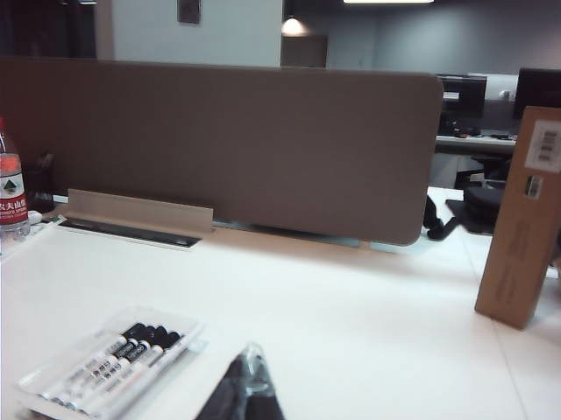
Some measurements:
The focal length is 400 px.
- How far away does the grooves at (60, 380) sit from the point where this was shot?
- 382 millimeters
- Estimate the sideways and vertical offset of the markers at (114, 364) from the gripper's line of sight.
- 169 millimeters to the left, 267 millimeters down
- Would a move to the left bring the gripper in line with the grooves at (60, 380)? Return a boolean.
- true
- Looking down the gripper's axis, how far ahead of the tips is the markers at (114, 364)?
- 199 millimeters
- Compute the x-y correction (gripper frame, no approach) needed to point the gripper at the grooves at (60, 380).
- 209 millimeters to the left, 258 millimeters down
